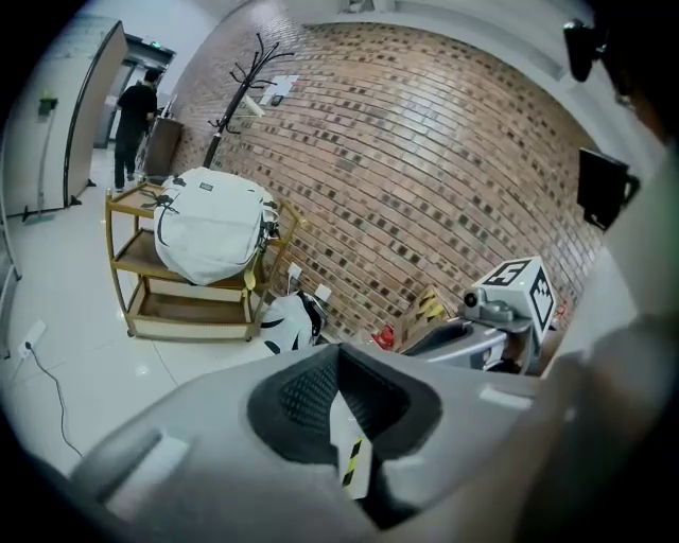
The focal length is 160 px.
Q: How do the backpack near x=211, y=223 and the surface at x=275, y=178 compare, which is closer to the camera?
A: The backpack near x=211, y=223
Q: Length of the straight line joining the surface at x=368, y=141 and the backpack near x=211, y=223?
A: 84.1 centimeters
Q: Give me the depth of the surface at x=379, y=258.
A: 84.0 centimeters
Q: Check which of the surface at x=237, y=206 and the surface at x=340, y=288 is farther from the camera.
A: The surface at x=340, y=288
